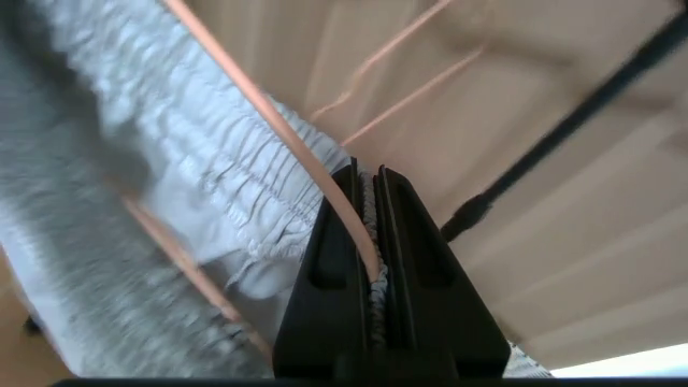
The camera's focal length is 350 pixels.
> is the surface at (277, 65) further away than 30 in from cam
Nope
> Please compute the straight-line distance between the surface at (403, 46) and the surface at (490, 19).
5.2 in
> Which is closer to where the photo was taken from, the surface at (435, 33) or the surface at (509, 311)?
The surface at (435, 33)
> Please estimate how far the surface at (509, 311) lies from the surface at (419, 58).
30.0 in
